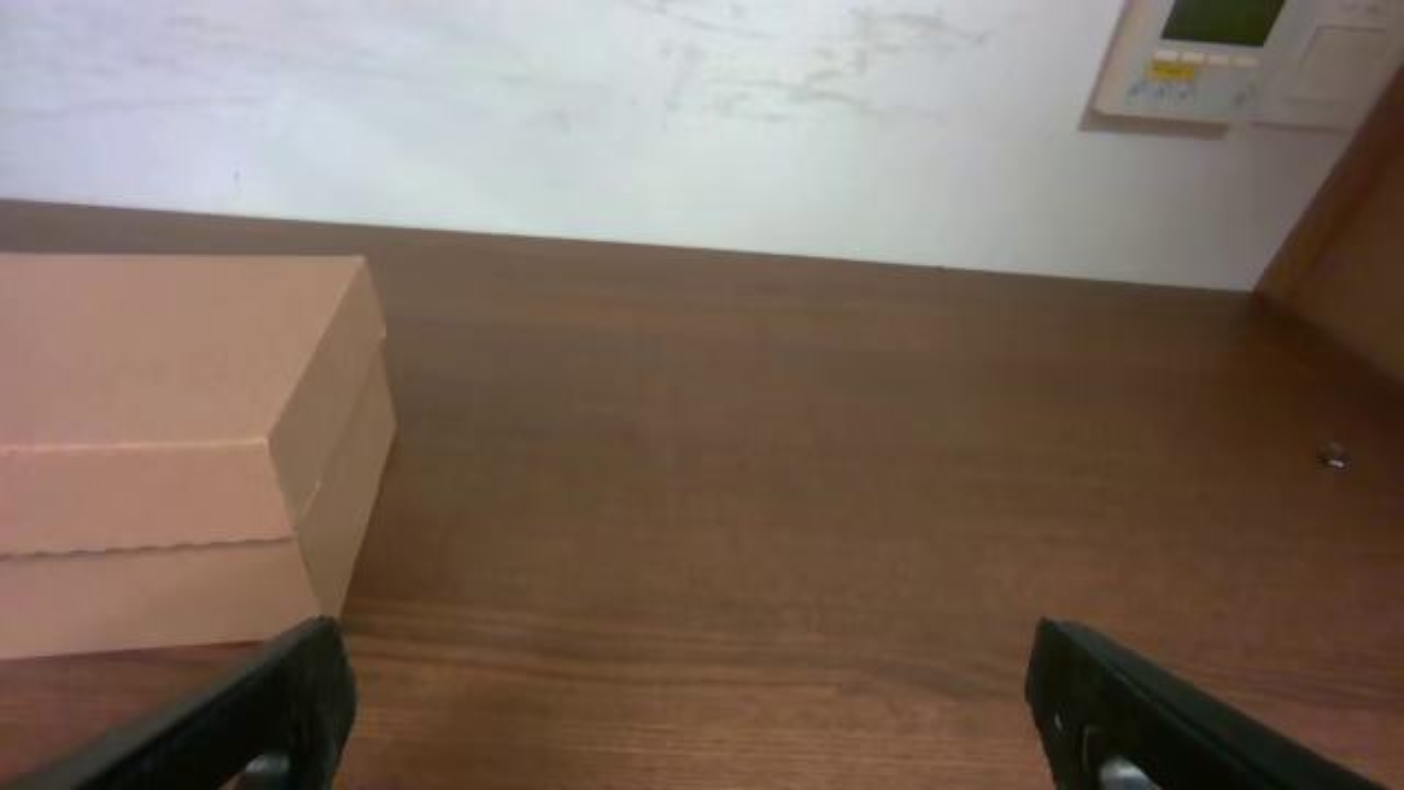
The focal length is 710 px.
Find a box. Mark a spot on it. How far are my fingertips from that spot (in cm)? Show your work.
Where the fingertips would meet: at (694, 654), depth ≈ 9.5 cm
Box: at (198, 418), depth ≈ 22.0 cm
Forward = object depth - fingertip depth = 22.0 - 9.5 = 12.5 cm
Right of the fingertips ≈ -15.5 cm
Down from the fingertips ≈ -2.7 cm
Distance = √(forward² + right² + down²) = √(12.5² + (-15.5)² + (-2.7)²) = 20.1 cm
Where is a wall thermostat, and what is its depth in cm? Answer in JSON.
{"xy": [1220, 62], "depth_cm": 52.7}
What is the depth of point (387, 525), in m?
0.328
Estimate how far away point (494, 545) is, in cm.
32.4
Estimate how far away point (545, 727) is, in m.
0.255
